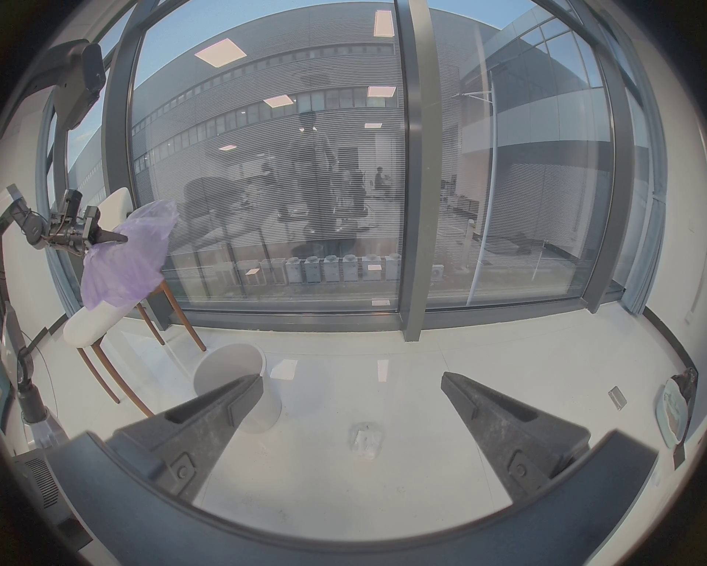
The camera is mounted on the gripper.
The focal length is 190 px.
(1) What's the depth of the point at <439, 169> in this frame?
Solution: Approx. 46.7 cm.
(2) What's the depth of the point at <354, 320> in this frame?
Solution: Approx. 87.8 cm.
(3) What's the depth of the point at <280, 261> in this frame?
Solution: Approx. 85.2 cm.
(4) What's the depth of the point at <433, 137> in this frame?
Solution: Approx. 42.0 cm.
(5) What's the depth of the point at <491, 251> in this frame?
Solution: Approx. 77.6 cm.
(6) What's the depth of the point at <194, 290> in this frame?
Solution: Approx. 95.8 cm.
